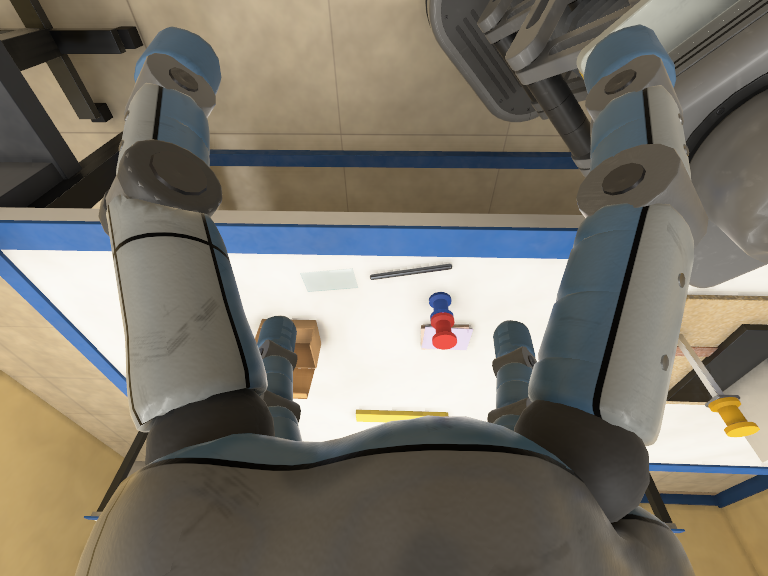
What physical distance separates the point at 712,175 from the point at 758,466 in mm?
1919

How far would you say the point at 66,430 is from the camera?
3135 mm

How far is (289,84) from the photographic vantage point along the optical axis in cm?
120.0

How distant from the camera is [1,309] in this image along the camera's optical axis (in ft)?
6.91

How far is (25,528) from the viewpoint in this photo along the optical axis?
9.182 ft

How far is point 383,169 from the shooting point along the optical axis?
1.40 meters

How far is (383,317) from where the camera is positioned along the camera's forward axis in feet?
2.92

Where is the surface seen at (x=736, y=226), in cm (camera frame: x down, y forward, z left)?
(-4.9, 28.7, -28.3)

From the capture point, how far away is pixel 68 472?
10.374 ft

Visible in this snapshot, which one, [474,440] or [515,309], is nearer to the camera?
[474,440]

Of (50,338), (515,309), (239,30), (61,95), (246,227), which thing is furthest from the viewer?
(50,338)

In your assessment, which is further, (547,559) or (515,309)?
(515,309)

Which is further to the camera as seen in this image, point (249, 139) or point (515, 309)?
point (249, 139)

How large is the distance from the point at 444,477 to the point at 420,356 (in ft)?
3.26

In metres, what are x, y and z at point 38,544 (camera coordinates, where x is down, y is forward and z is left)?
(2.087, 2.905, 2.811)

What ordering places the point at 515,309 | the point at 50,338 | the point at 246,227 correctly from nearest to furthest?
the point at 246,227 → the point at 515,309 → the point at 50,338

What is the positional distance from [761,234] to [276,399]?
370 mm

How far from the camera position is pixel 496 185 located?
1433 mm

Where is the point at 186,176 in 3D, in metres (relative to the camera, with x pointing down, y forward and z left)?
(-0.019, 0.060, 0.033)

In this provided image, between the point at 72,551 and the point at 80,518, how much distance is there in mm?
260

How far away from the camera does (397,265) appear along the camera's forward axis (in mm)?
766

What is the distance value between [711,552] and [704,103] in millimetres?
5387

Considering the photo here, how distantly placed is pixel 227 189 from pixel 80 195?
24.41 inches
